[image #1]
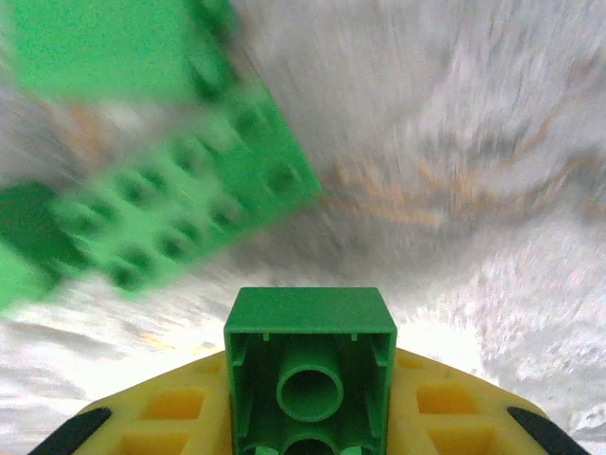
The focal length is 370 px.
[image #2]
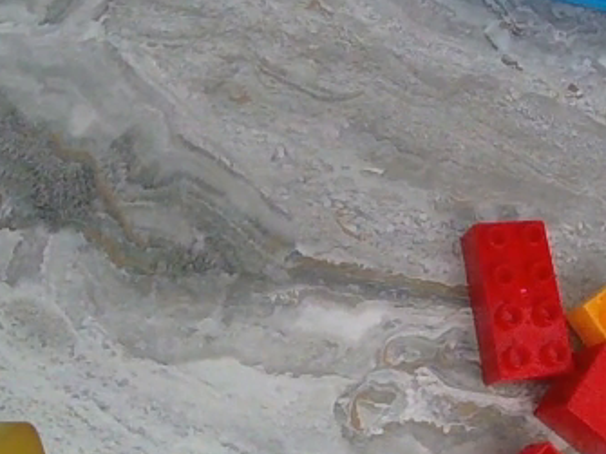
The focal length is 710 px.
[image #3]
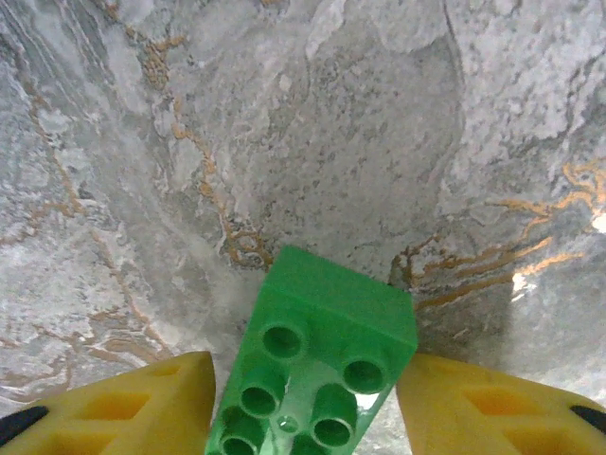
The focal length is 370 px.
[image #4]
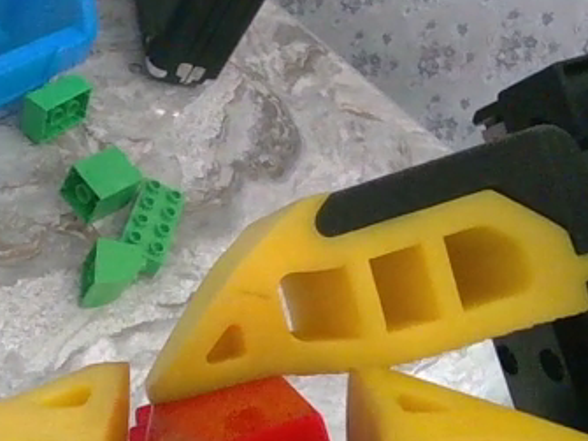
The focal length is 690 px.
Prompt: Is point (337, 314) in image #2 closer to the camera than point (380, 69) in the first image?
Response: no

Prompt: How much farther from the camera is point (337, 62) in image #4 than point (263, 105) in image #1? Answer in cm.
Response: 64.1 cm

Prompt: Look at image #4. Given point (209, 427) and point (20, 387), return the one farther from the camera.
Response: point (20, 387)

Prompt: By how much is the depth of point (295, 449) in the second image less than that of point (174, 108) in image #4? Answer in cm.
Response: 29.0 cm

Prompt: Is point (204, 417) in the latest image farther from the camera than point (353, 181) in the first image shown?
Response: no

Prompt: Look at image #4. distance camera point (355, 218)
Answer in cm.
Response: about 9.9 cm

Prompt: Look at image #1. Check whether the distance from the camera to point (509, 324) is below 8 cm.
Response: no

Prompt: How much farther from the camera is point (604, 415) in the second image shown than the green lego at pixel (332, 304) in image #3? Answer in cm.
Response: 18.2 cm

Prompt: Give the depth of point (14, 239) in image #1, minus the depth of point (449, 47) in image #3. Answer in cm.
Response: 2.1 cm

